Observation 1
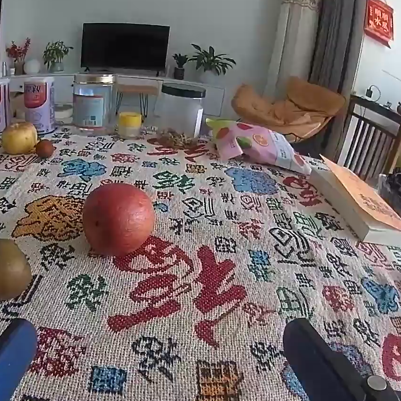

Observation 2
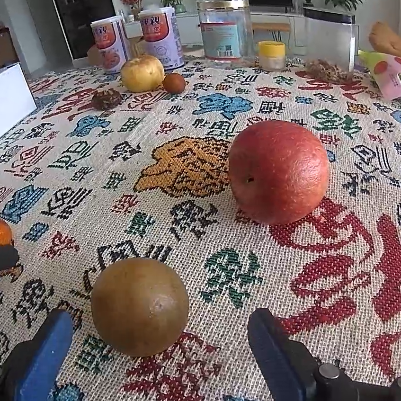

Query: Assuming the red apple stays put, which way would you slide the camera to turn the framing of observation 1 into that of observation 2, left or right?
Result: left
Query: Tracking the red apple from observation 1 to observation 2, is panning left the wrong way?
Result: yes
